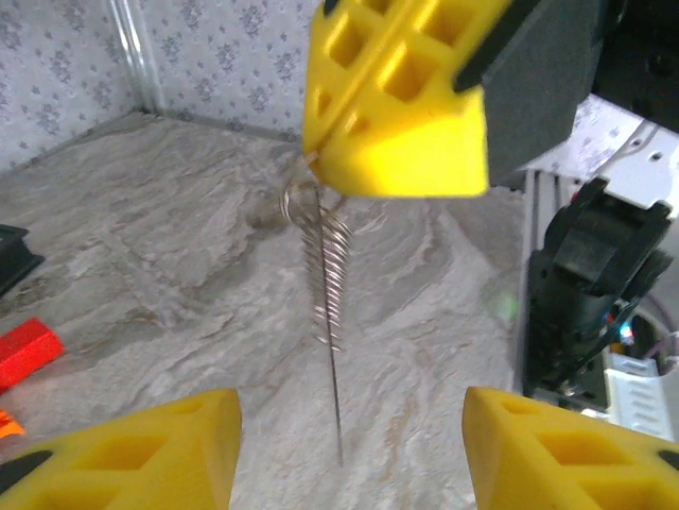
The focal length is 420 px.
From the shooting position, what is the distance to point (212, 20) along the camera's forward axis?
0.703m

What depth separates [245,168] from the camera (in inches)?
25.07

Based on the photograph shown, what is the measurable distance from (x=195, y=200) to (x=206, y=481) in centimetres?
53.9

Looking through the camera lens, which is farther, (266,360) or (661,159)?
(266,360)

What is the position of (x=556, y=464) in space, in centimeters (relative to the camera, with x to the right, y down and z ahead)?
(3.1, 3.1, 6.0)

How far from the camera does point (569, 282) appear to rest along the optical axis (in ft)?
1.184

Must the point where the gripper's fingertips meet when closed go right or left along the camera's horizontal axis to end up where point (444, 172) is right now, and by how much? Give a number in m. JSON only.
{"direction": "right", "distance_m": 0.021}

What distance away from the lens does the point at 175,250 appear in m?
0.491

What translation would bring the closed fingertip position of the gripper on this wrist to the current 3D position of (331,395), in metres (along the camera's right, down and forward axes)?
(-0.013, 0.085, 0.265)

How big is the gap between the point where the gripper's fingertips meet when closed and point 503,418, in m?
0.034

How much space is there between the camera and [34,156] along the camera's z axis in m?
0.660

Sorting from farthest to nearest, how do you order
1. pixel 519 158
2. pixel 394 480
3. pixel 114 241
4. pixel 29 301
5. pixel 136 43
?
pixel 136 43
pixel 114 241
pixel 29 301
pixel 394 480
pixel 519 158

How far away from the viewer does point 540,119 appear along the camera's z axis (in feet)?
0.313

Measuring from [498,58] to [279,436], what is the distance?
322mm

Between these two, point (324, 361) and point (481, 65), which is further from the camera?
point (324, 361)

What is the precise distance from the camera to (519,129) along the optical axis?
0.302ft

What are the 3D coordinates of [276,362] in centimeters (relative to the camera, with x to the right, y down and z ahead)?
(-6.2, 9.8, 38.0)

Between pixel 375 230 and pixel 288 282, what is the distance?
0.458ft

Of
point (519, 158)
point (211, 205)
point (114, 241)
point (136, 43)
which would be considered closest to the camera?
point (519, 158)

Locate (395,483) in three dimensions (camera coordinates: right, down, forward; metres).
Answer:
(0.037, 0.168, 0.306)

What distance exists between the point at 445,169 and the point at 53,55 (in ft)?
2.623

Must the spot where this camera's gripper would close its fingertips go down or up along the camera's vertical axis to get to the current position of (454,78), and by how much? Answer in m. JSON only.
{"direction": "up", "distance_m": 0.068}

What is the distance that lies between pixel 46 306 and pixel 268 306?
22.6cm

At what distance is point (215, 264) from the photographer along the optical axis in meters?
0.475

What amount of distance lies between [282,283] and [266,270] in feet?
0.094

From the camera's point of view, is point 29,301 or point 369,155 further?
point 29,301

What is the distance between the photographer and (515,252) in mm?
508
